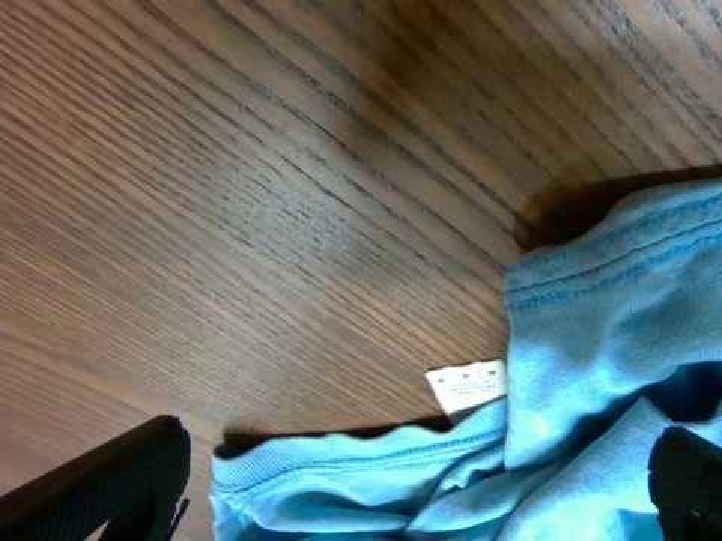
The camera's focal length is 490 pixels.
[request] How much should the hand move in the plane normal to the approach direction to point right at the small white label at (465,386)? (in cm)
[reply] Right 1.5 centimetres, down 3.4 centimetres.
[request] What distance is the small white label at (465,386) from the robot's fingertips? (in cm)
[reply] Approx. 7.0 centimetres.
